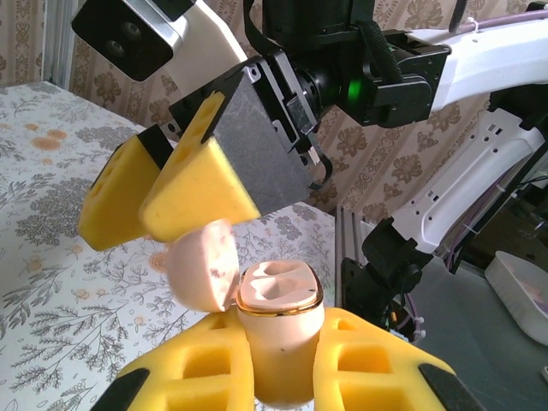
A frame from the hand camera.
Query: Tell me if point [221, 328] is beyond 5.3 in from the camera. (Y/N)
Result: N
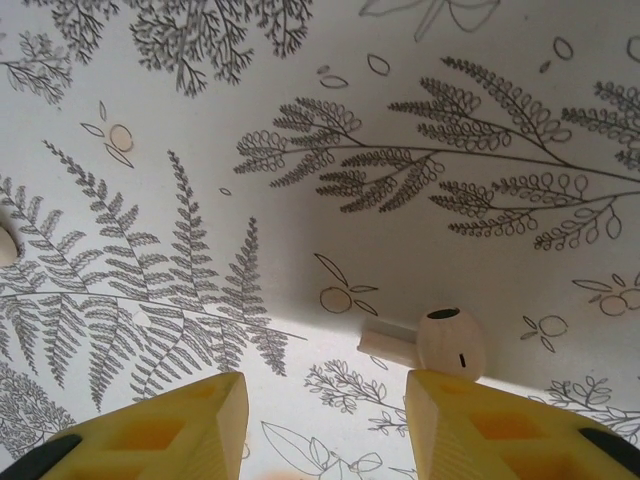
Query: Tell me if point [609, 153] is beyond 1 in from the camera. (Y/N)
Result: Y
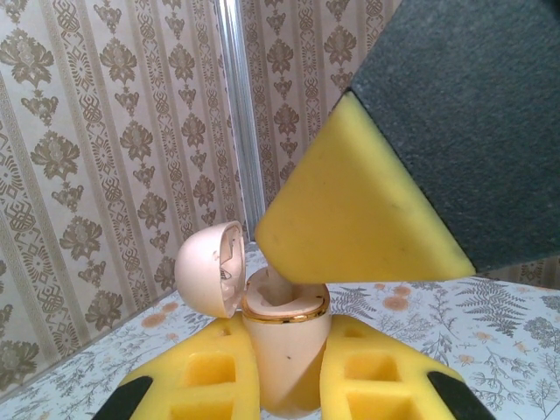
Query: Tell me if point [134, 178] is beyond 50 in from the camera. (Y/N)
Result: N
